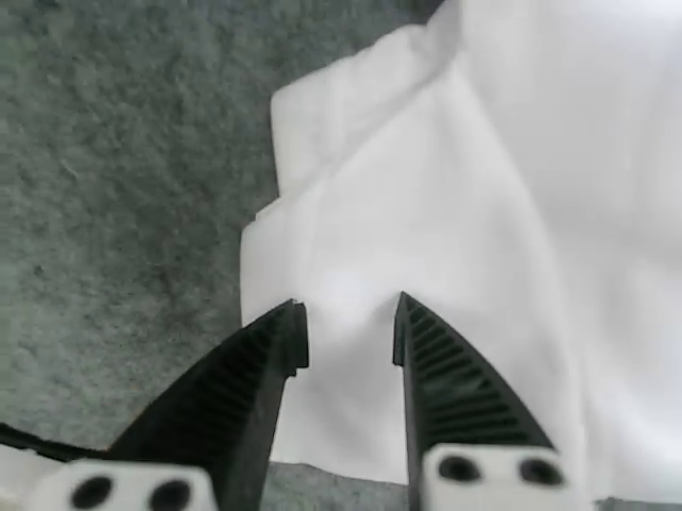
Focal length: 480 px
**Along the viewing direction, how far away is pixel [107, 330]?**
Approximately 136 mm

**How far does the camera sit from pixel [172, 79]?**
Approximately 104 mm

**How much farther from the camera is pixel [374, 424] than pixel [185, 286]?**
Approximately 20 mm

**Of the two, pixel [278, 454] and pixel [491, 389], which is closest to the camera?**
Pixel [491, 389]

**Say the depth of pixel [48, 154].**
Approximately 113 mm

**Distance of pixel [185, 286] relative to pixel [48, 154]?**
Approximately 45 mm

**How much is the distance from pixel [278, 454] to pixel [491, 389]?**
Approximately 89 mm

